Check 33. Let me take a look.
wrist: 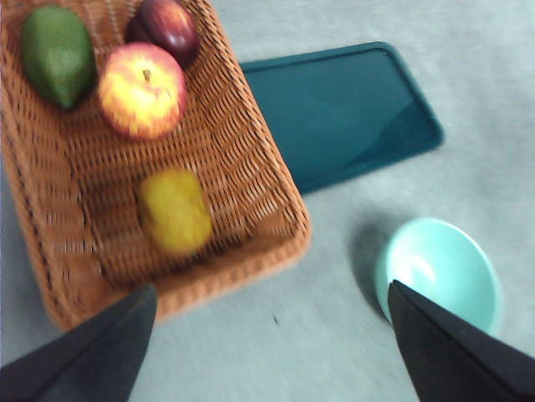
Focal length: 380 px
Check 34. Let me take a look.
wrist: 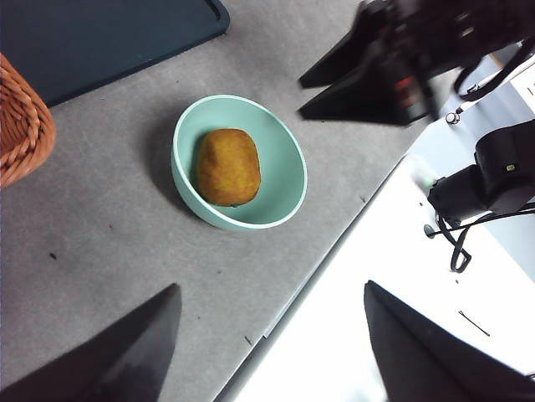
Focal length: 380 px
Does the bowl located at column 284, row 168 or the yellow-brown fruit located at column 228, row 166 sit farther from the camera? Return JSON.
{"result": "bowl"}
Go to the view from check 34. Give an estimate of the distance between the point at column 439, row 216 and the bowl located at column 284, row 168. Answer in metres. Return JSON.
{"result_m": 0.253}
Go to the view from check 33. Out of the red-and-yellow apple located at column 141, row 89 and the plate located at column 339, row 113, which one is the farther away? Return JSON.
{"result": "plate"}
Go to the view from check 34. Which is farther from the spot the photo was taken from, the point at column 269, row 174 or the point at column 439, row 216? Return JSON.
{"result": "point at column 439, row 216"}
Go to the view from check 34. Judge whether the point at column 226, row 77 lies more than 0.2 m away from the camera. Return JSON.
{"result": true}
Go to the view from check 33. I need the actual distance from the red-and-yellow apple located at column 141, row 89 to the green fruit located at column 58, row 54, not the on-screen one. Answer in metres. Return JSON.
{"result_m": 0.073}
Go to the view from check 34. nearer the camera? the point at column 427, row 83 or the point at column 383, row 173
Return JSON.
{"result": "point at column 427, row 83"}
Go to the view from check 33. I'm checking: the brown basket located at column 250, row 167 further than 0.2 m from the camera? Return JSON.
{"result": true}
